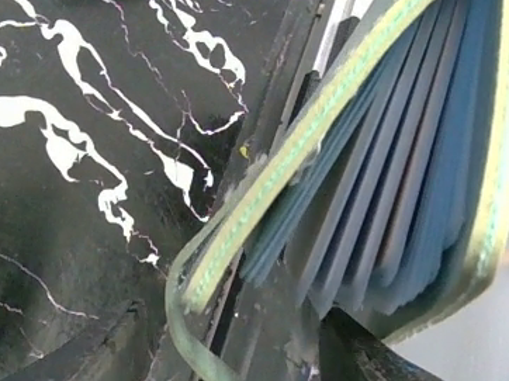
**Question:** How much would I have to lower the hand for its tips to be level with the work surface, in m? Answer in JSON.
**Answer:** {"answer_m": 0.107}

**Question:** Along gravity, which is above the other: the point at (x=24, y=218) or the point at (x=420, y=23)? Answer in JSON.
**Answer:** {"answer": "point at (x=420, y=23)"}

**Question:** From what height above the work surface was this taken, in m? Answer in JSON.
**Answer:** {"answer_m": 0.213}

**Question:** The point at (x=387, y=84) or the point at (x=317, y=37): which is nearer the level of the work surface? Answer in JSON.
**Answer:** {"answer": "point at (x=317, y=37)"}

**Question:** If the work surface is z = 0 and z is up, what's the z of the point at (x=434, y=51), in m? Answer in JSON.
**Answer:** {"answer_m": 0.182}

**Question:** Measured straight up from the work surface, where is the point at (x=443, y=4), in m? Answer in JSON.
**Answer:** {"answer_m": 0.183}

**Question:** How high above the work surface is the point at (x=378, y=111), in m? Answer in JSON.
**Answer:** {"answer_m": 0.174}

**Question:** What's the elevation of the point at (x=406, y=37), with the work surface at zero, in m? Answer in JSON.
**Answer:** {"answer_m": 0.178}

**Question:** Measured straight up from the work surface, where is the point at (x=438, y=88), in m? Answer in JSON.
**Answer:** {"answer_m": 0.182}

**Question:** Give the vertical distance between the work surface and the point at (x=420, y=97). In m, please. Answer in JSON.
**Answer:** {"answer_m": 0.180}

